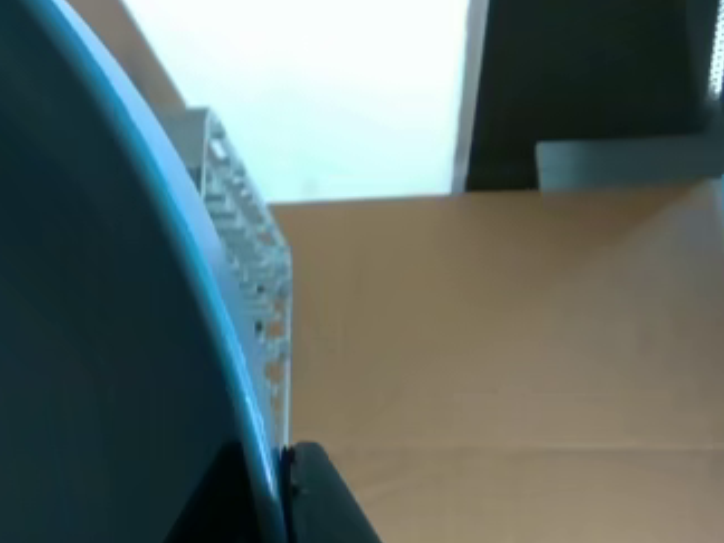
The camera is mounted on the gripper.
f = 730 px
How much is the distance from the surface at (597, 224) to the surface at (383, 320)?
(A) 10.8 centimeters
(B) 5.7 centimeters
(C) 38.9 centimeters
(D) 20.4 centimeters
C
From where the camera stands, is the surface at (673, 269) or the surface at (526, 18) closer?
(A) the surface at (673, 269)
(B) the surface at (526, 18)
B
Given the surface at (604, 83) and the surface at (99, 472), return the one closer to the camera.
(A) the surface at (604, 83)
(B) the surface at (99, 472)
B
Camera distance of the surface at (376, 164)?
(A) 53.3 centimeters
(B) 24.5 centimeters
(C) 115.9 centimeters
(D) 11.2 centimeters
C
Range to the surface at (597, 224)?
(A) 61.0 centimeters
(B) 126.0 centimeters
B
